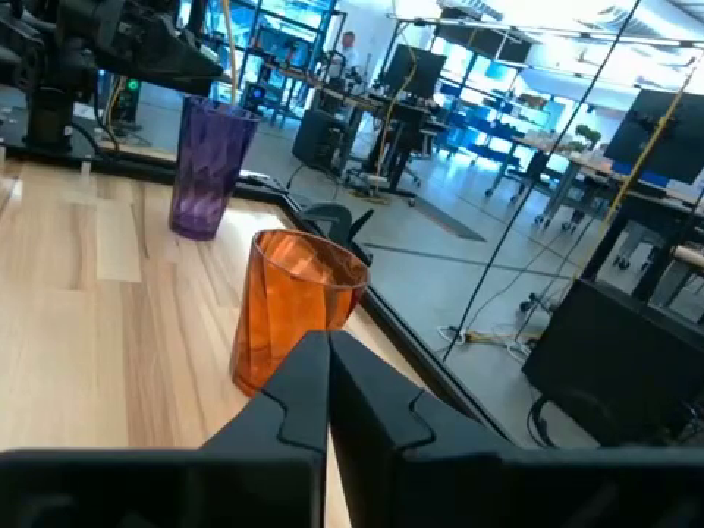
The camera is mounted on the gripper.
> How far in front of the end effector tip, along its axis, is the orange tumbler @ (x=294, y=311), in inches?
7.6 in
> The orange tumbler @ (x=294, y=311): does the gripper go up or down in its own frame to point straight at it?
down
